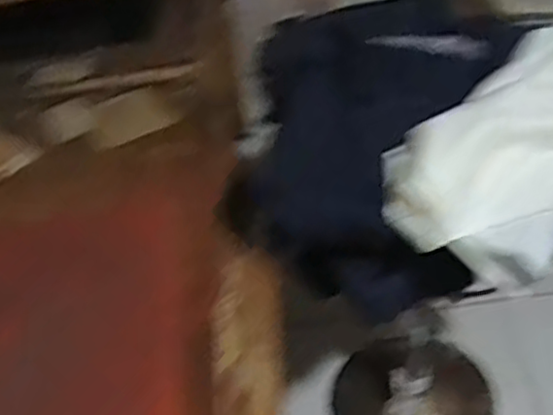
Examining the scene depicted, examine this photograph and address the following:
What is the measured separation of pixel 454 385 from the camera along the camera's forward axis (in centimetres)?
158.3

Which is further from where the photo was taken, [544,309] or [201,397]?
[544,309]

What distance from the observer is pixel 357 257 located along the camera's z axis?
0.882 metres

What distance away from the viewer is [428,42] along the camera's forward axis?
39.69 inches

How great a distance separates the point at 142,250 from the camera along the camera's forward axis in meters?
0.617

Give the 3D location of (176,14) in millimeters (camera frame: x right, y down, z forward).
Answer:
(-187, -362, 1386)

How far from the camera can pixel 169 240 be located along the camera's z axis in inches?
24.78

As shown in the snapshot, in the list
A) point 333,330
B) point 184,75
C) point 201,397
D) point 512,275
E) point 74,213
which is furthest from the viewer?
point 333,330

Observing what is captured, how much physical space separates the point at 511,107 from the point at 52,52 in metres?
0.851

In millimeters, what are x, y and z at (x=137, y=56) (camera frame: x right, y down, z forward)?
(-258, -280, 1376)

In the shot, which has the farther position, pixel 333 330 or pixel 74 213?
pixel 333 330

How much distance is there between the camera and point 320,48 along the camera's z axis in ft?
3.336

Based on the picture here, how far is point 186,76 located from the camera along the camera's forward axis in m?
1.088

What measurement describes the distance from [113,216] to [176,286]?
0.364 feet

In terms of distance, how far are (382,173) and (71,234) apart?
0.367 m

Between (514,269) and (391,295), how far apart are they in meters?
0.181

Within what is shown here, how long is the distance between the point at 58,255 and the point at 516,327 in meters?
1.305

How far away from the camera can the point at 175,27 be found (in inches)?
55.09

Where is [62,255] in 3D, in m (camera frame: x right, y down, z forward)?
(-0.178, 0.041, 0.608)

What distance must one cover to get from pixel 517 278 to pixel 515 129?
17.8 centimetres

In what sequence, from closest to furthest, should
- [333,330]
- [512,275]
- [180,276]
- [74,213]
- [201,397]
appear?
[201,397] < [180,276] < [74,213] < [512,275] < [333,330]

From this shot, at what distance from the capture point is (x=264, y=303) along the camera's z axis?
2.825 ft
